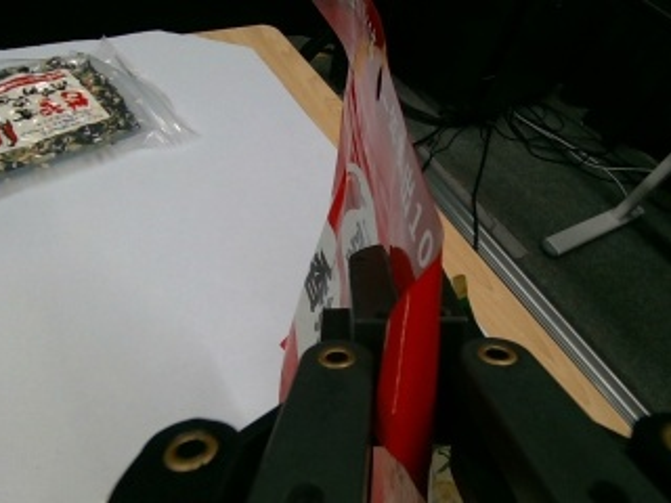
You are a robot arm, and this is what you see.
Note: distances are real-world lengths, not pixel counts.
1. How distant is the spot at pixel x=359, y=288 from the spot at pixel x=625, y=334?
Roughly 151 cm.
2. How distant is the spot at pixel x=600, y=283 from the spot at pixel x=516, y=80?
Roughly 81 cm.
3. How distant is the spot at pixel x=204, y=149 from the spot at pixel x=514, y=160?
Roughly 147 cm.
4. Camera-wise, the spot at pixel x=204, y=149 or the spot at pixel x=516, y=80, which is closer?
Looks like the spot at pixel x=204, y=149.
